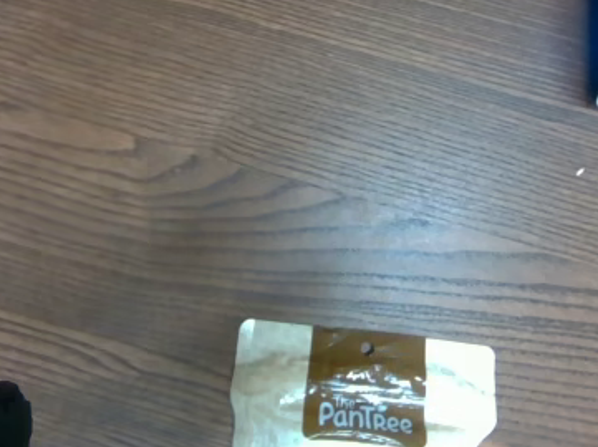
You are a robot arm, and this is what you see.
**Question:** how far till the fingertips are even with the PanTree snack pouch
a) 26 millimetres b) 88 millimetres c) 160 millimetres d) 48 millimetres
**Answer:** c) 160 millimetres

**Question:** The PanTree snack pouch, left of the hand or right of it?
a) right b) left
**Answer:** a) right

